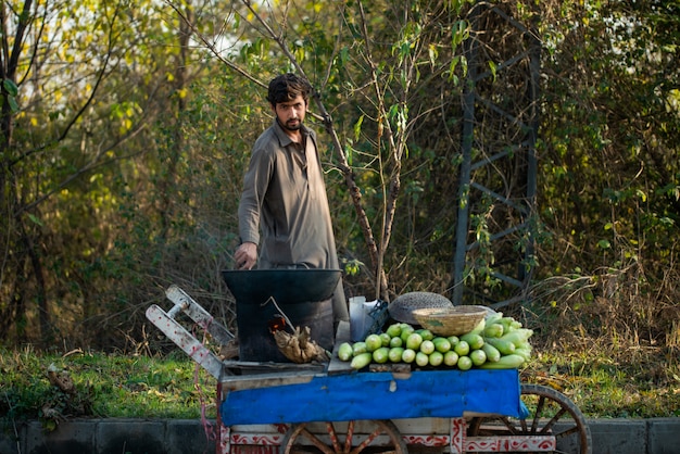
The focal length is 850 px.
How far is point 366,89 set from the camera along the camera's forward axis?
8.01 metres

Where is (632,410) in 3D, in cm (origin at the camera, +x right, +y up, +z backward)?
(196, -123, -569)

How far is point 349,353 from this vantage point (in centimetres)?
401

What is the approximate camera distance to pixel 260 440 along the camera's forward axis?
413cm

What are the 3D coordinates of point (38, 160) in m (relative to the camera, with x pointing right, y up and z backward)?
(-3.67, 0.81, -10.33)

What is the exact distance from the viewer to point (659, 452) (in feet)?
17.7

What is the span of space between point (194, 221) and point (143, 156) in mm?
3521

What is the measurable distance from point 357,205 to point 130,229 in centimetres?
439

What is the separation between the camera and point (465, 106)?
8.16 metres

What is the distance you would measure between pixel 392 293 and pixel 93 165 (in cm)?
507

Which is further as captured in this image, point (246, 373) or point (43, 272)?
point (43, 272)

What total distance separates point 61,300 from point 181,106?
2.90m

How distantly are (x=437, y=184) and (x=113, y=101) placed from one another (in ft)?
20.1

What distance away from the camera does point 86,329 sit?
29.4 ft

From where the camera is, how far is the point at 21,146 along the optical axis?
34.9 feet

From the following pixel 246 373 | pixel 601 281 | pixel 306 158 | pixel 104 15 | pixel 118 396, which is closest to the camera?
pixel 246 373

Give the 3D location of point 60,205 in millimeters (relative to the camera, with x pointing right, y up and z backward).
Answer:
(-3658, 277, -11102)

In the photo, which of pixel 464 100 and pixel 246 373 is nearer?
pixel 246 373

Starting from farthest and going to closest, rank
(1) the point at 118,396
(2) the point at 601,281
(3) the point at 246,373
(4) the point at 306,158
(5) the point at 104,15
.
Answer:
(5) the point at 104,15, (2) the point at 601,281, (1) the point at 118,396, (4) the point at 306,158, (3) the point at 246,373

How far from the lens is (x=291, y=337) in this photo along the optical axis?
396 centimetres

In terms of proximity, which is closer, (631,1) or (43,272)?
(631,1)

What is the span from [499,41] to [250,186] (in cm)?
434

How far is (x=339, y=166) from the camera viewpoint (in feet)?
24.6
